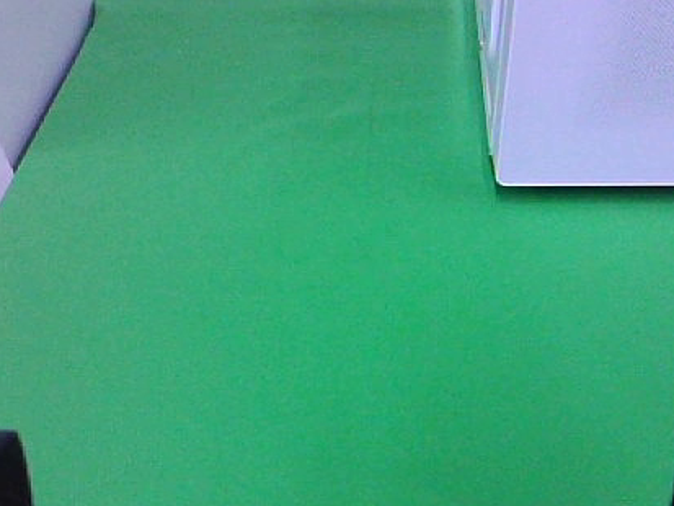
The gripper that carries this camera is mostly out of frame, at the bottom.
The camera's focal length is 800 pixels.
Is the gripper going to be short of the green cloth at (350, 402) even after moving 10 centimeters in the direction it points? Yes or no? yes
